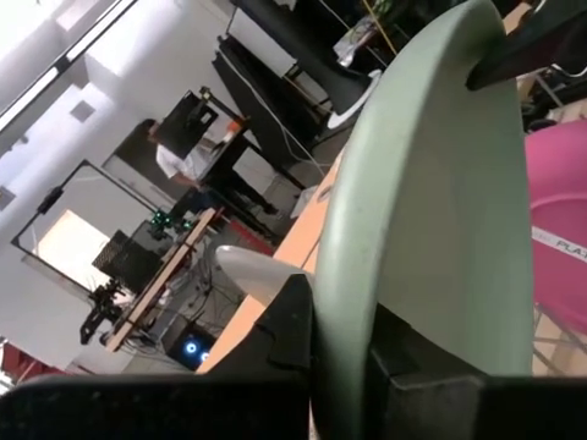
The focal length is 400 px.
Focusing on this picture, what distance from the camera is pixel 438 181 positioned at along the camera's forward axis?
6.47 inches

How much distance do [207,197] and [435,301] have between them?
3.218 m

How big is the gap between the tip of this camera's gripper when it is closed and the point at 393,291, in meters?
0.046

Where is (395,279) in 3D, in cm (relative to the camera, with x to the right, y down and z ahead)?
(3.7, 2.2, 14.5)

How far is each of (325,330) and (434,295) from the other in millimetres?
106

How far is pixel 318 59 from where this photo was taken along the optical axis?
206.5 cm

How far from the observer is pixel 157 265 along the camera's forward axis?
298.0 cm

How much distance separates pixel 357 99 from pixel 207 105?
150.7cm

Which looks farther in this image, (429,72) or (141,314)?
(141,314)

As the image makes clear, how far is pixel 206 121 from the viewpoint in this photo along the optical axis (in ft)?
10.379

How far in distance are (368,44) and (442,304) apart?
2.411m

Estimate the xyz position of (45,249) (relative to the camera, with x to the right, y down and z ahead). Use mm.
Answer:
(-2152, 260, 3315)

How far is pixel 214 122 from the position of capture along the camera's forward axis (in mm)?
3184

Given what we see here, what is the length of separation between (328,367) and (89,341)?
3412 millimetres

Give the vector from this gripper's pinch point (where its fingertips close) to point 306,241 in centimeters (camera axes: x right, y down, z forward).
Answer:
(3.0, 4.1, 102.0)

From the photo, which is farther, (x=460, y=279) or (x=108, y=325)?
(x=108, y=325)

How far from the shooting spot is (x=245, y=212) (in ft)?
11.112

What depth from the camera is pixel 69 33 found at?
11.040 ft

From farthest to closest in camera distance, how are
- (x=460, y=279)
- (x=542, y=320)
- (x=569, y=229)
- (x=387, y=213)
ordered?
(x=542, y=320)
(x=569, y=229)
(x=460, y=279)
(x=387, y=213)

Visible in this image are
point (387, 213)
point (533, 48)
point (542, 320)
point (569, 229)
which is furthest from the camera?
point (542, 320)

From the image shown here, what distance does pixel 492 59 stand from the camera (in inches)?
6.04

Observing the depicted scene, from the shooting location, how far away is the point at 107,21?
3.124 m

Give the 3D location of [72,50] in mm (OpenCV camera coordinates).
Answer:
(-1754, -1347, 3050)

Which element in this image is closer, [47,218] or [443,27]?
[443,27]

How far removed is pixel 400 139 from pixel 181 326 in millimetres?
2899

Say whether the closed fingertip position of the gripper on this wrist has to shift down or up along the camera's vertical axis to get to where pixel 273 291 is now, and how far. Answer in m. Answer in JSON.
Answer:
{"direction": "down", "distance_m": 0.054}

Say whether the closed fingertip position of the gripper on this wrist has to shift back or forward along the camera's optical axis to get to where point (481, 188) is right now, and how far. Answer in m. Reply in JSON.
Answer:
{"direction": "forward", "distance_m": 0.077}
